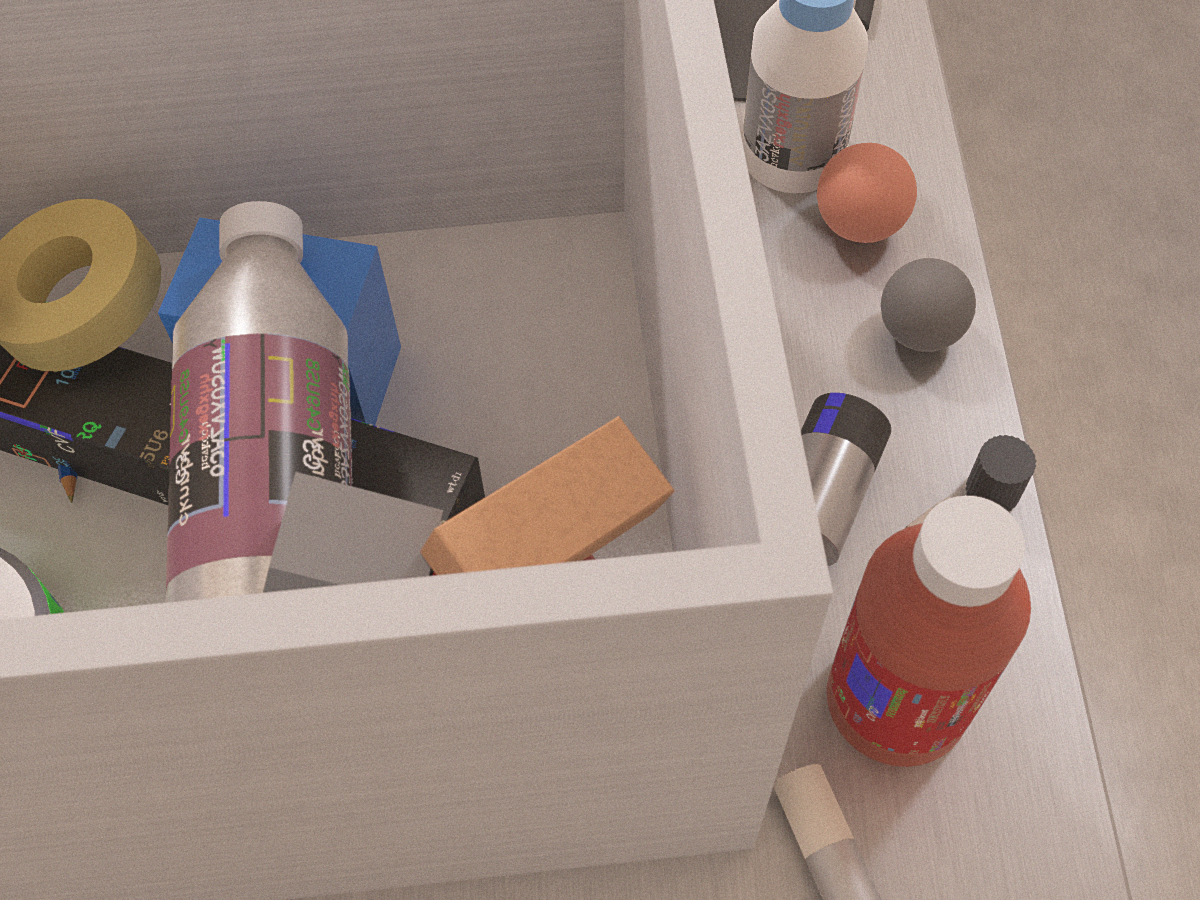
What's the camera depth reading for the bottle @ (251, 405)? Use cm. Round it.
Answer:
The bottle @ (251, 405) lies at roughly 47 centimetres from the camera.
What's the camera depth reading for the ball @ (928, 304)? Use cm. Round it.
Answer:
The ball @ (928, 304) lies at roughly 58 centimetres from the camera.
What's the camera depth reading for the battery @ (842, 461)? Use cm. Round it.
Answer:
The battery @ (842, 461) lies at roughly 55 centimetres from the camera.
